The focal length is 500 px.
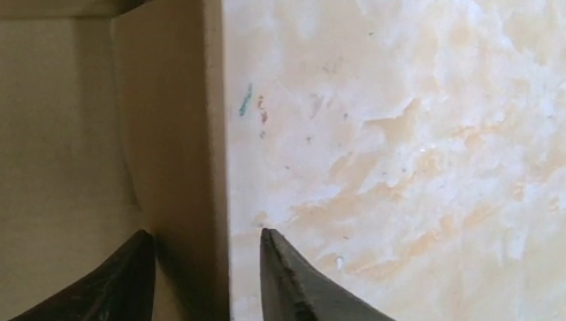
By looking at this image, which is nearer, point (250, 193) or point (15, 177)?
point (15, 177)

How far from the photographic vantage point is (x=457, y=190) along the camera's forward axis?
0.231 m

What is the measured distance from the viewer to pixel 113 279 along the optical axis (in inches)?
3.82

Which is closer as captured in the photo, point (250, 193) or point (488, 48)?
point (250, 193)

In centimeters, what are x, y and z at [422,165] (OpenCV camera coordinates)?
(5.8, 0.2, 21.8)

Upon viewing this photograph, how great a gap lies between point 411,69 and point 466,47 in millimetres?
31

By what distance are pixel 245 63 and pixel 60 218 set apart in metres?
0.079

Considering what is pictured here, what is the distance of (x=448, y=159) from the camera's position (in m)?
0.225

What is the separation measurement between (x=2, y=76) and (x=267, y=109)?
8.6cm

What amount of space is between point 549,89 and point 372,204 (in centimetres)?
11.1

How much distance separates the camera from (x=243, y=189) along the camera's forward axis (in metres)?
0.177

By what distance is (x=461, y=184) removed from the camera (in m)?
0.232

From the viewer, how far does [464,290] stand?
0.243 m

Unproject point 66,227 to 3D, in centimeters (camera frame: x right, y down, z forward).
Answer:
(-6.8, 2.1, 14.8)

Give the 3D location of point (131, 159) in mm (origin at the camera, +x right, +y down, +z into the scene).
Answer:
(-47, 0, 152)

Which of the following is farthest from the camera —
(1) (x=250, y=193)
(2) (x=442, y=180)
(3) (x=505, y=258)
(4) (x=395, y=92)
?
(3) (x=505, y=258)

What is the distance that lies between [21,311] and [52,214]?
0.105ft

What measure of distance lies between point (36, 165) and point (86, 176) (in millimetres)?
15

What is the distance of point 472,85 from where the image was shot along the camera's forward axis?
0.226m

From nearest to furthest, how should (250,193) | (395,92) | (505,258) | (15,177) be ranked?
(15,177) → (250,193) → (395,92) → (505,258)

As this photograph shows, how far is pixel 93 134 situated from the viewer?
0.148 metres

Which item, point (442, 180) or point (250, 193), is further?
point (442, 180)

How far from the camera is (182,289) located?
0.139 meters
